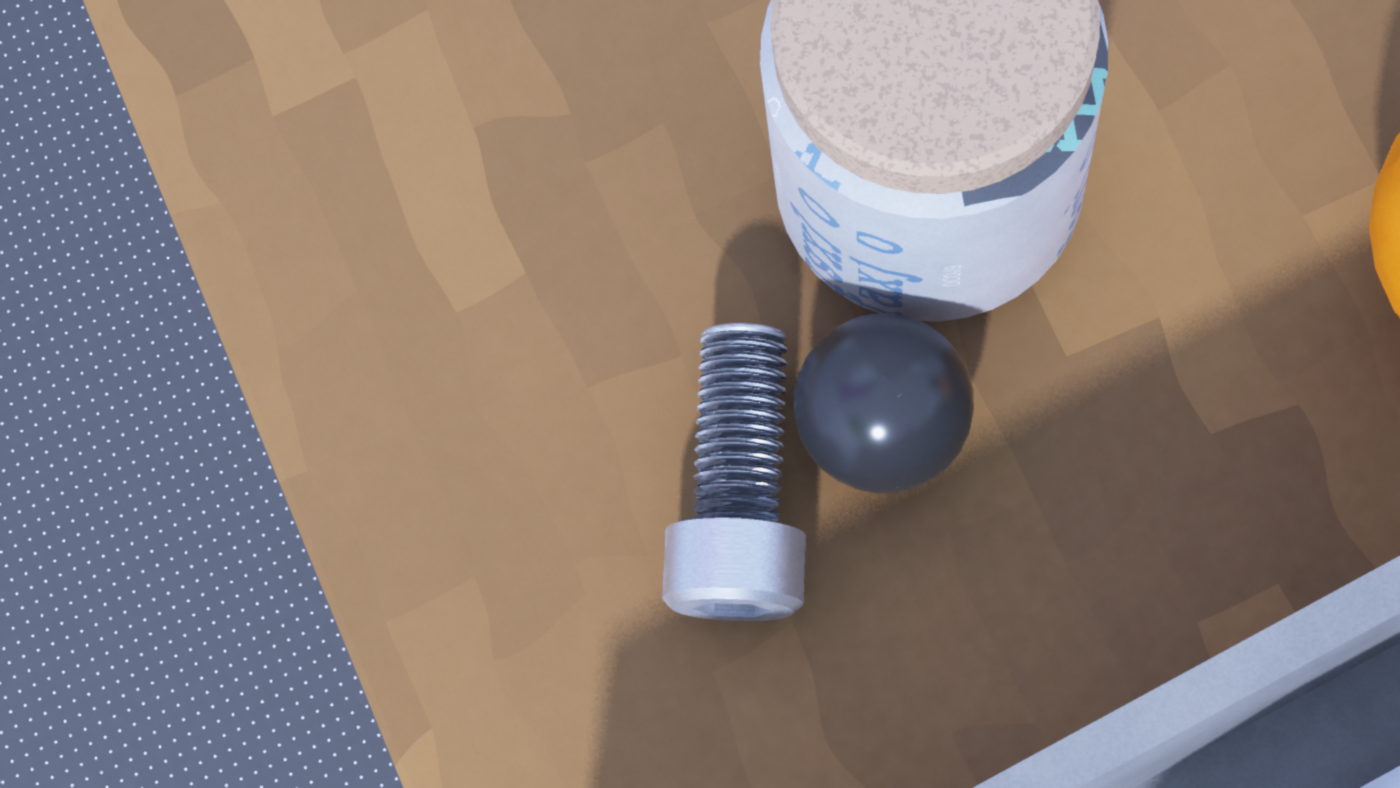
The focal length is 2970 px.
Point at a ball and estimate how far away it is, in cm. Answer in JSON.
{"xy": [883, 403], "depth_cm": 63.6}
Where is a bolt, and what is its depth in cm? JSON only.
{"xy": [737, 489], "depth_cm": 65.0}
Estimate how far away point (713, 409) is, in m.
0.66
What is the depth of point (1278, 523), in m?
0.66
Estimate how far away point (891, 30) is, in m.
0.59
